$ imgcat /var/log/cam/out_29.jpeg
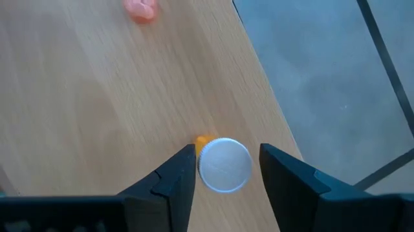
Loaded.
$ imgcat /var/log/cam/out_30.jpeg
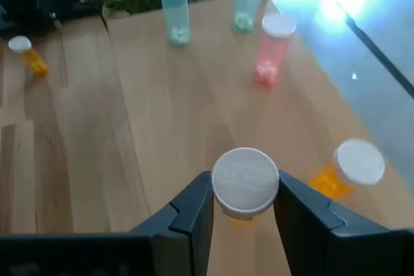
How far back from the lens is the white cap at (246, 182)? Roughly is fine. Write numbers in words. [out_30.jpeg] Nine centimetres
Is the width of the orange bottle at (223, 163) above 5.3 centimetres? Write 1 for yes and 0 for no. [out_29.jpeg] 0
